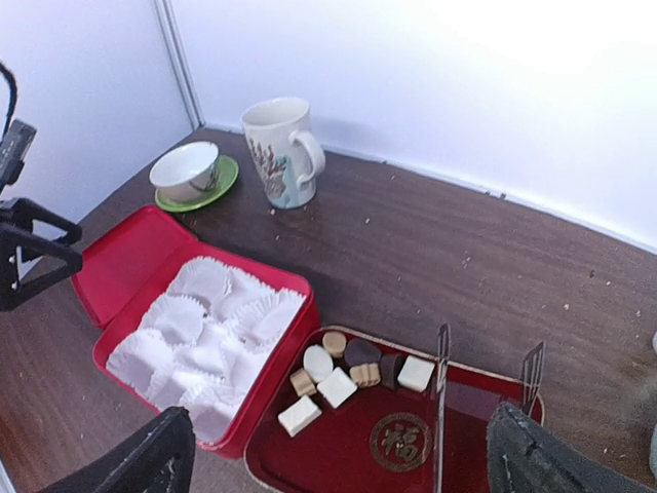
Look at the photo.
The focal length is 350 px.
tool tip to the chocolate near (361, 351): 23 cm
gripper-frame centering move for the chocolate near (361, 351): right: 2 cm, then down: 13 cm
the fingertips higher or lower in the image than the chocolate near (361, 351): lower
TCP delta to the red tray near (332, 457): left: 0 cm, then down: 19 cm, then forward: 11 cm
